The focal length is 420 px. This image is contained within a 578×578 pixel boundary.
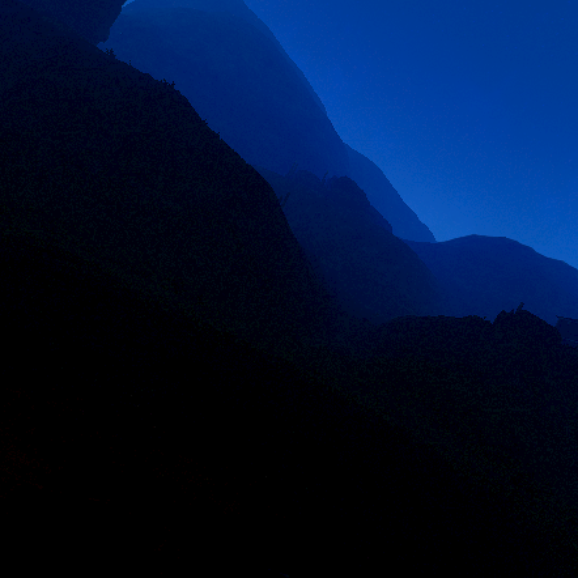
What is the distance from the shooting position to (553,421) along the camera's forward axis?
67.6ft

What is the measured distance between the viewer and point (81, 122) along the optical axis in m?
25.8

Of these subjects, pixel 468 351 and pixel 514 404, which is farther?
pixel 468 351

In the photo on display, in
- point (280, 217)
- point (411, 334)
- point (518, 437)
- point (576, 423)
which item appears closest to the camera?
point (518, 437)

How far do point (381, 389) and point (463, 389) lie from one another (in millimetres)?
4486

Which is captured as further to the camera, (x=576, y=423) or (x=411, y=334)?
(x=411, y=334)

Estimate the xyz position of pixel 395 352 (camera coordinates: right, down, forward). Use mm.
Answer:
(6893, 4069, 26613)

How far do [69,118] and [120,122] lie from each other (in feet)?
9.58

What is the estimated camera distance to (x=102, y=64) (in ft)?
113

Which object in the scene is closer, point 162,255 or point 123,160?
point 162,255

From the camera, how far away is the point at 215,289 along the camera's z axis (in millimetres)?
23792

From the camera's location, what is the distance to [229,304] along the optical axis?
2361cm

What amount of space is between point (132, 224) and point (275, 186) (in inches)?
1756

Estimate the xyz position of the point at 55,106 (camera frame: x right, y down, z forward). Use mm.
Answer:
(-14039, -11033, 25970)

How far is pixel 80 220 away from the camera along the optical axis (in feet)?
69.8

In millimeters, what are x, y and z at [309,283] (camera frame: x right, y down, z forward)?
(1644, -473, 32706)

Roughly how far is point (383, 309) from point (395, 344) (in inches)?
1028

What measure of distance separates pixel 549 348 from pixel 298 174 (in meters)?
58.9

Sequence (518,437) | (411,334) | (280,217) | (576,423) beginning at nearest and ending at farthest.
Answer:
(518,437)
(576,423)
(411,334)
(280,217)

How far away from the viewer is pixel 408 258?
64212 mm

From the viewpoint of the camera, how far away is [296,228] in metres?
60.5

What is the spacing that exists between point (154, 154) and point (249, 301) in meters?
11.2

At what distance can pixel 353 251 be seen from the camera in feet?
197
